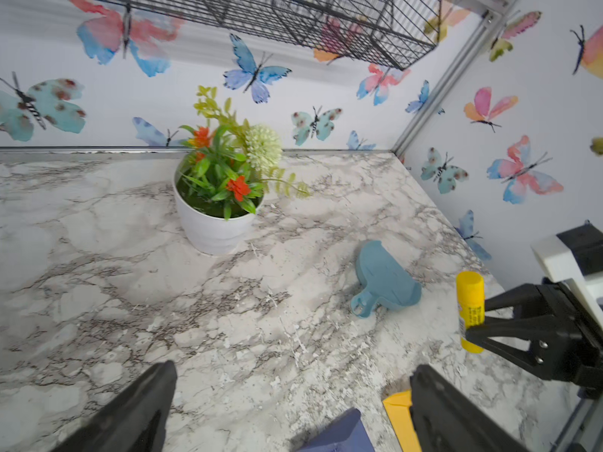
the plant pot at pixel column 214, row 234 lateral offset from jaws: Left 10 cm.
estimated depth of the plant pot: 36 cm.
remaining gripper advance to the glue stick: 15 cm.
the glue stick sideways correction: Right 19 cm.
